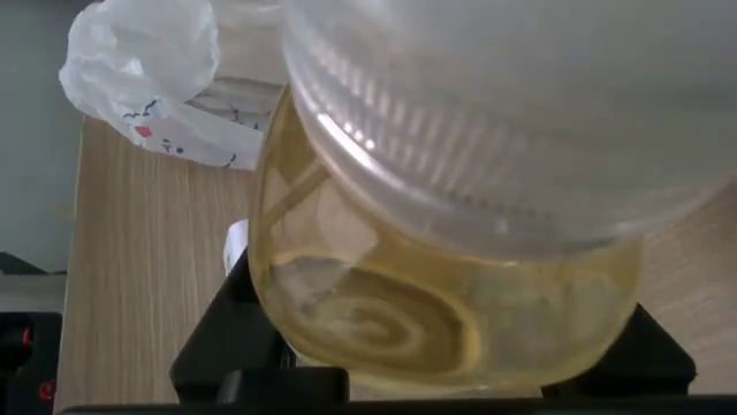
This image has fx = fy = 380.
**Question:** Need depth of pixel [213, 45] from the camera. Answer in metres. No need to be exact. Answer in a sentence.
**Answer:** From the viewpoint of this photo, pixel [213, 45] is 0.34m away.

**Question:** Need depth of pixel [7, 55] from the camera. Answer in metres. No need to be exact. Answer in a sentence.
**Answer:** From the viewpoint of this photo, pixel [7, 55] is 1.18m away.

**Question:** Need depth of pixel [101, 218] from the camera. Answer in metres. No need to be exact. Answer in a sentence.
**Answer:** From the viewpoint of this photo, pixel [101, 218] is 0.31m away.

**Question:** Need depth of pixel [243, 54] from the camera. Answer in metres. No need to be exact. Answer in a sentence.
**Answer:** From the viewpoint of this photo, pixel [243, 54] is 0.41m away.

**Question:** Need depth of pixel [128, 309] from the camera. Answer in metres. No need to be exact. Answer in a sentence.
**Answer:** From the viewpoint of this photo, pixel [128, 309] is 0.28m away.

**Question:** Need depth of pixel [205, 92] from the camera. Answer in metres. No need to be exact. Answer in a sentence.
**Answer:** From the viewpoint of this photo, pixel [205, 92] is 0.35m away.

